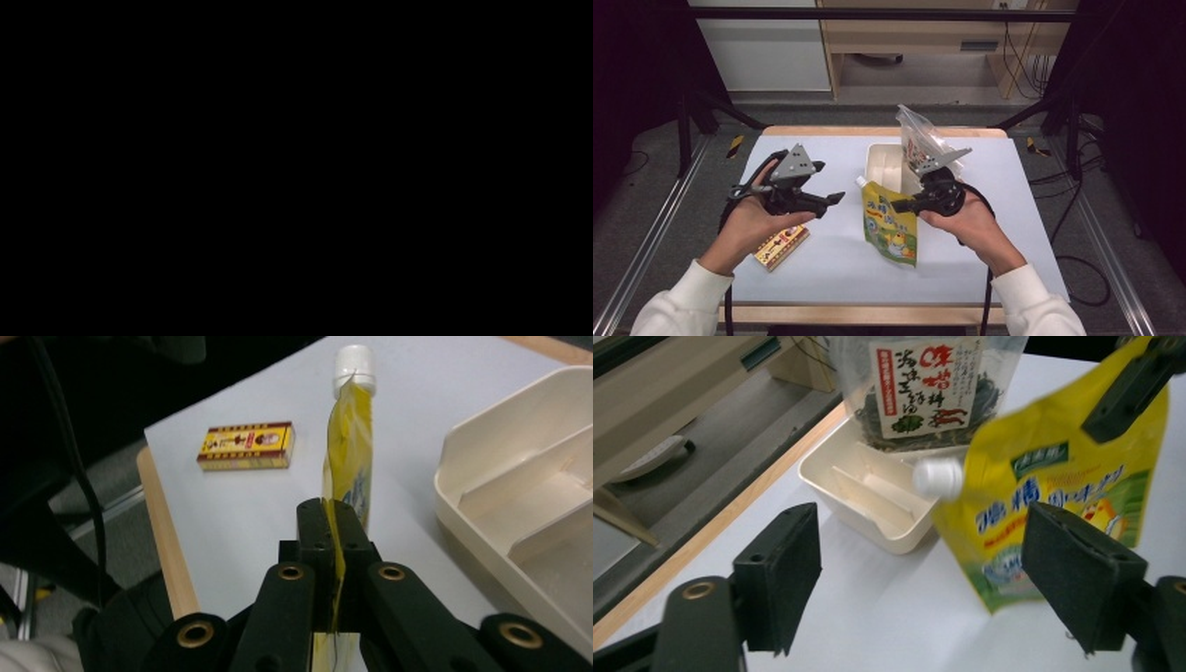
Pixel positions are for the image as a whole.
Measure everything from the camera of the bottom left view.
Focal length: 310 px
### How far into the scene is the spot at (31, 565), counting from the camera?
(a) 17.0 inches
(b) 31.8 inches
(a) 17.0 inches

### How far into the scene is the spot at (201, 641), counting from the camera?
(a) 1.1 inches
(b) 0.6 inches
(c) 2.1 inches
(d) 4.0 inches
(c) 2.1 inches

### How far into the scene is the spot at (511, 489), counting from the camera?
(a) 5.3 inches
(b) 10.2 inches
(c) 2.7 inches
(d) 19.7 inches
(b) 10.2 inches

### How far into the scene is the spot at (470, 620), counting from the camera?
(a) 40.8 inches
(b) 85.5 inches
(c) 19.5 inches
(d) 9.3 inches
(d) 9.3 inches

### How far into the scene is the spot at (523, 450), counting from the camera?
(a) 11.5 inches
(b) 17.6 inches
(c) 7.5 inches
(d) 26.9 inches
(a) 11.5 inches

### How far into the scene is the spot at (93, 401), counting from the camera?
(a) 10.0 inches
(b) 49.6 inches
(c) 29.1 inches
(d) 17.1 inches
(b) 49.6 inches

